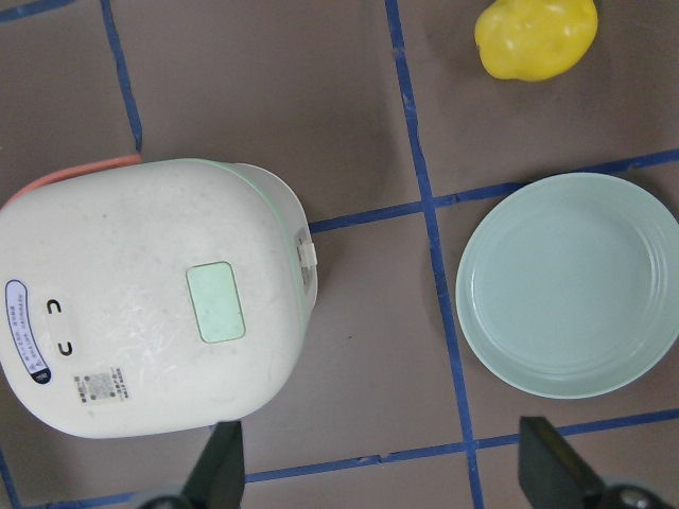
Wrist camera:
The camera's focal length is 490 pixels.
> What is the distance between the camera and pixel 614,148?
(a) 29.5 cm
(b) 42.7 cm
b
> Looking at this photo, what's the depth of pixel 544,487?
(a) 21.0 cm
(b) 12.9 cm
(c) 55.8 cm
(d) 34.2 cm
b
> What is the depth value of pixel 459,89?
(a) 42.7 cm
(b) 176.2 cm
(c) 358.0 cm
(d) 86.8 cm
a
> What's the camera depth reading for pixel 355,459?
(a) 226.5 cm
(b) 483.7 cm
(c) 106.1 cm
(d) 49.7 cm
d
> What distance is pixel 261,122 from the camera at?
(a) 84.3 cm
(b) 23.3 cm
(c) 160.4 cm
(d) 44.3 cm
d
